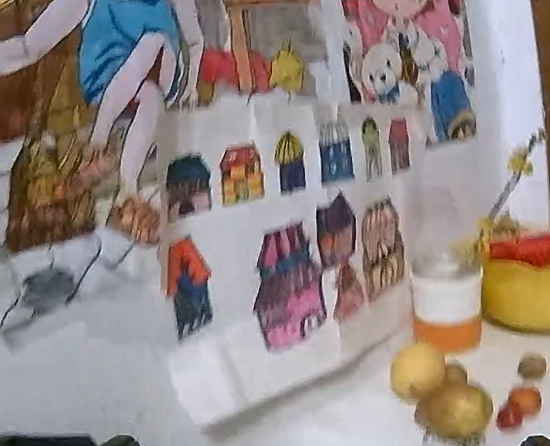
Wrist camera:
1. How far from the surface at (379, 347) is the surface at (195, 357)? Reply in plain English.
Measured point to point, the surface at (195, 357) and the surface at (379, 347) are 9.7 inches apart.
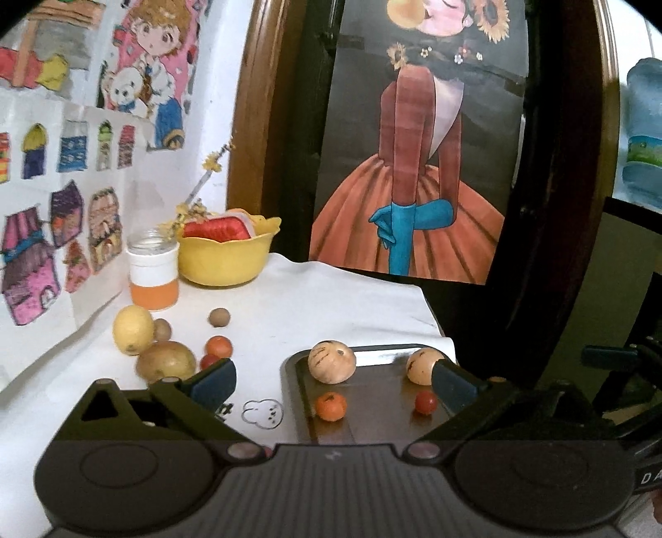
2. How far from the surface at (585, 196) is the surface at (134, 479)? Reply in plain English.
Measured point to point, the surface at (134, 479) and the surface at (585, 196) are 38.3 inches apart.
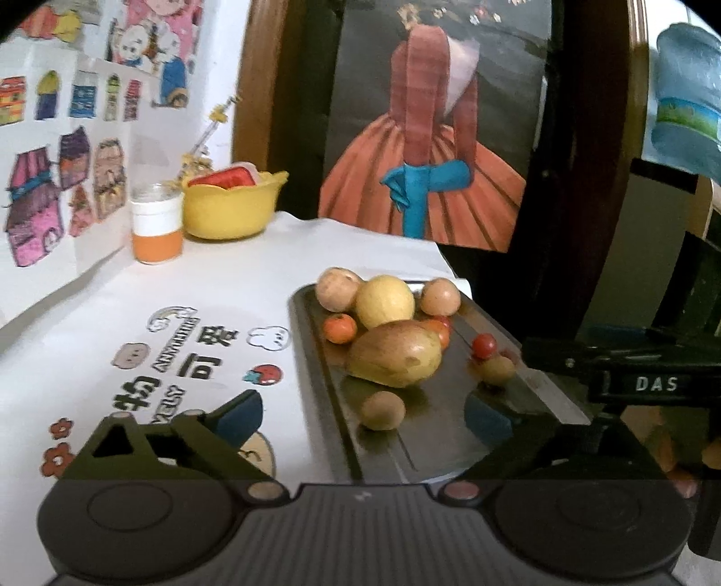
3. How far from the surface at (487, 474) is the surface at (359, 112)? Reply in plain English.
Measured point to point, the surface at (359, 112) and the surface at (487, 474) are 35.1 inches apart.
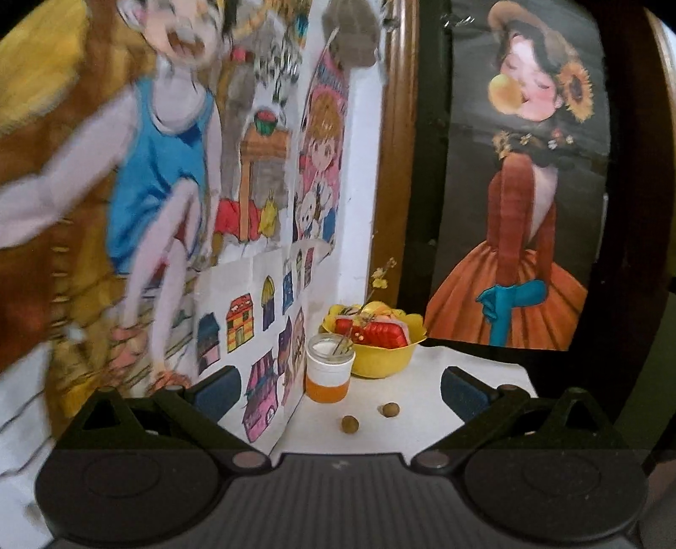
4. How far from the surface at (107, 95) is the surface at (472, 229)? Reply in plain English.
Measured point to point, the surface at (472, 229) and the surface at (107, 95) are 37.0 inches apart.
